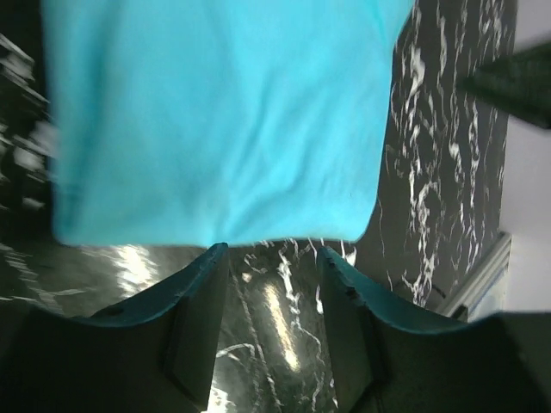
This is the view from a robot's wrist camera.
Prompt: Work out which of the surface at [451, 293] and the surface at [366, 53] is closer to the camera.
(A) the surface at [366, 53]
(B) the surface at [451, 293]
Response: A

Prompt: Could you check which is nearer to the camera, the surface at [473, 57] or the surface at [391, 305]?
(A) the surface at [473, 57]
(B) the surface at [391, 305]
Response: B

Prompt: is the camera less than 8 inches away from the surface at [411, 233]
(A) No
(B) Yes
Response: A

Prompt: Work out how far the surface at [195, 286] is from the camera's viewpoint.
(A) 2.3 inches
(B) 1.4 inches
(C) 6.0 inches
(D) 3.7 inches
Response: D

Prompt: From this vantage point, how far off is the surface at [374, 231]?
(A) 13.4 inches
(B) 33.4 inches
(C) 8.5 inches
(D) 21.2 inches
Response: A

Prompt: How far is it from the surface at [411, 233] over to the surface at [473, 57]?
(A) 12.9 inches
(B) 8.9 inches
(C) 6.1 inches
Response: B

